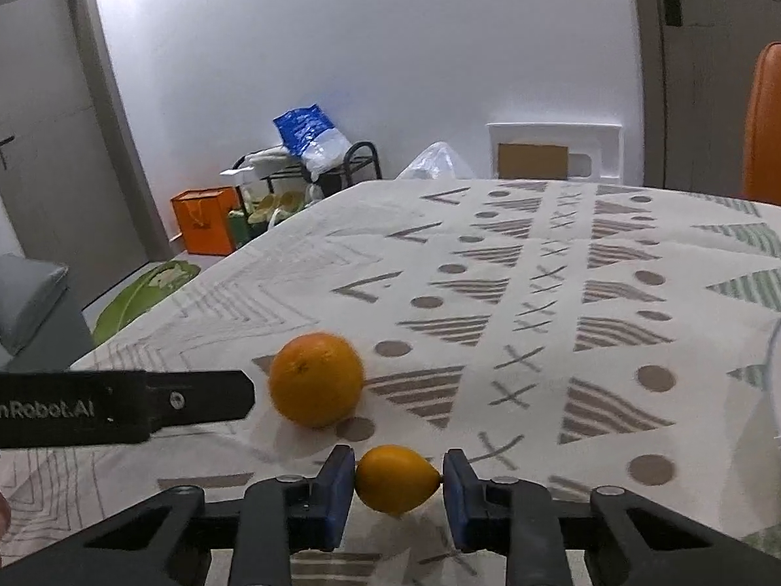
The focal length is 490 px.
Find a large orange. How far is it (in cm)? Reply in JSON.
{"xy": [316, 373], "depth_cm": 20.6}
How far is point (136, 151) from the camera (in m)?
2.27
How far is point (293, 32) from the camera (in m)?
1.67
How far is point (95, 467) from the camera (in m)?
0.22
